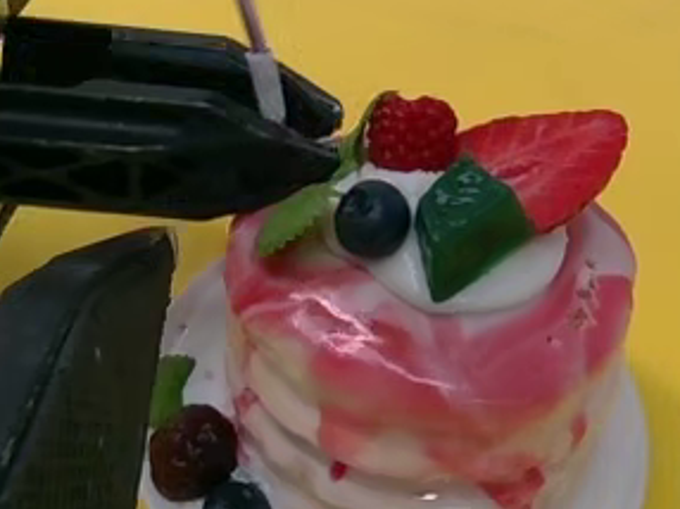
(1) Estimate how far the surface at x=141, y=108 lies from the cake at x=431, y=336 in the physical scene. In cm, please. Answer in a sentence.
Solution: The real-world distance between the cake at x=431, y=336 and the surface at x=141, y=108 is approximately 7 centimetres.
(2) 40 centimetres: is the surface at x=84, y=72 farther than that from the camera?
Solution: No.
(3) Which is closer to the camera if you compare the cake at x=431, y=336 and the surface at x=636, y=493? Answer in a sentence.
Solution: When the cake at x=431, y=336 and the surface at x=636, y=493 are compared by distance to the camera, the closer is the cake at x=431, y=336.
(4) At what distance from the camera does the surface at x=24, y=334 appear? In cm, please. Answer in a sentence.
Solution: The camera is separated from the surface at x=24, y=334 by 7 centimetres.
(5) How far do you reckon the surface at x=84, y=72 is from the surface at x=24, y=334? In cm, please. Answer in a sentence.
Solution: The estimated distance from the surface at x=24, y=334 to the surface at x=84, y=72 is 14 centimetres.
(6) Give the depth of the surface at x=98, y=148 relative to the camera. In cm, please. Answer in a sentence.
Solution: The camera is separated from the surface at x=98, y=148 by 17 centimetres.
